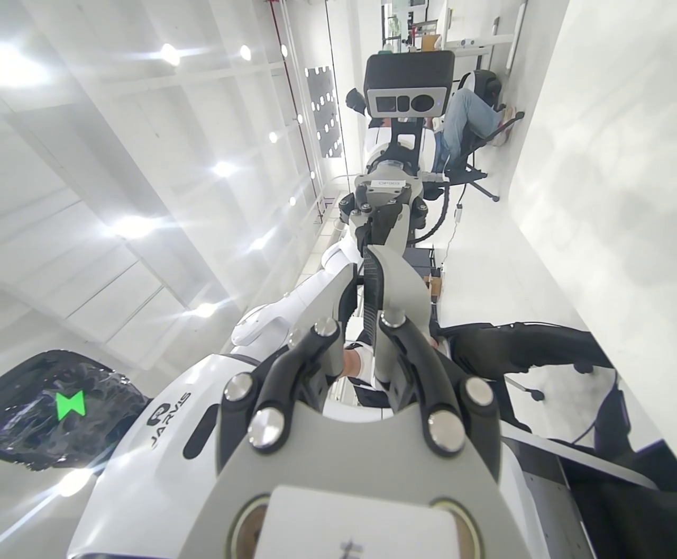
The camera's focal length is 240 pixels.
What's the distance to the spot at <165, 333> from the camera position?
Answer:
348cm
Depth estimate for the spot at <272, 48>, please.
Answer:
501cm
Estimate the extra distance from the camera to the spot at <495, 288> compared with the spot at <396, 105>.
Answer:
202cm
